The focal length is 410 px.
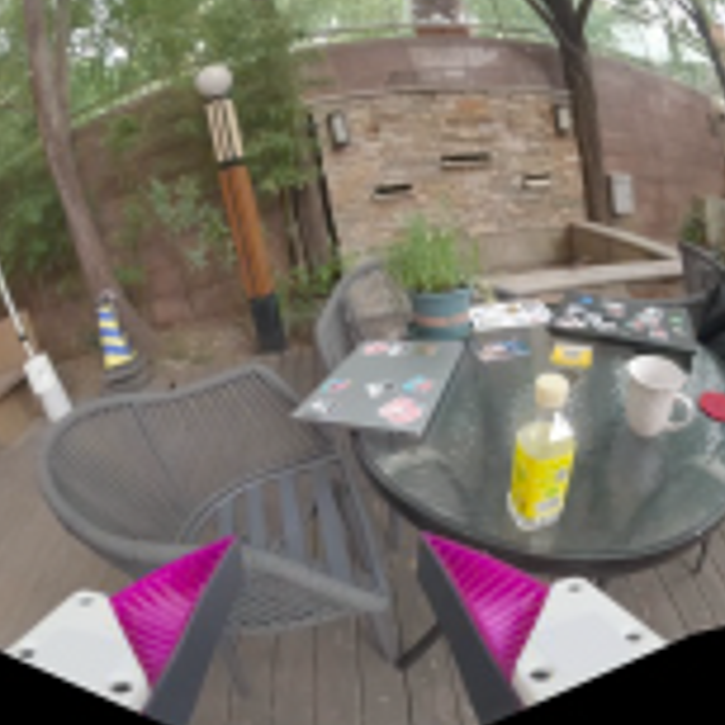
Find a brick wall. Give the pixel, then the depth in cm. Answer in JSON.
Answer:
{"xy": [462, 158], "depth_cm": 316.4}

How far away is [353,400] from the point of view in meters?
0.66

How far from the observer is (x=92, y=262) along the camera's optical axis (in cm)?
237.4

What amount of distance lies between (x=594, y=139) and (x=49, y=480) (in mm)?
4404

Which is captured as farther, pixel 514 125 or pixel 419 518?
pixel 514 125

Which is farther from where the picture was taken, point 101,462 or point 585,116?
point 585,116

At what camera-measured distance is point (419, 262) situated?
0.79m

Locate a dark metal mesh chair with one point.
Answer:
(225, 490)

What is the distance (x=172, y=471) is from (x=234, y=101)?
8.041ft

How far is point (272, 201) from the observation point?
9.866 ft

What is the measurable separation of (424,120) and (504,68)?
1.03 metres

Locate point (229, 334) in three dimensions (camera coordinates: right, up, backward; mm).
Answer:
(-1071, 237, -3239)

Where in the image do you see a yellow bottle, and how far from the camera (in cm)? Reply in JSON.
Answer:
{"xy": [542, 457], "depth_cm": 34.8}

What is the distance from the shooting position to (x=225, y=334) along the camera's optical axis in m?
3.26

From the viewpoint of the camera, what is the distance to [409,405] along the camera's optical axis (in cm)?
62.2

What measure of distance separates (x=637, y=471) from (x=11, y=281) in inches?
155.94

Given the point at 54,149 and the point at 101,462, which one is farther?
the point at 54,149

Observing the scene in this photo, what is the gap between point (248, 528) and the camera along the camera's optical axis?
0.83 metres

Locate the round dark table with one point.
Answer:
(509, 490)

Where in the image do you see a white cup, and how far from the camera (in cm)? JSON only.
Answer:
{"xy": [656, 395], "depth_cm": 43.5}

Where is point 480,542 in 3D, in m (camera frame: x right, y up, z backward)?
(0.126, -0.185, -0.389)

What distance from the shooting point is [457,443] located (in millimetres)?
550
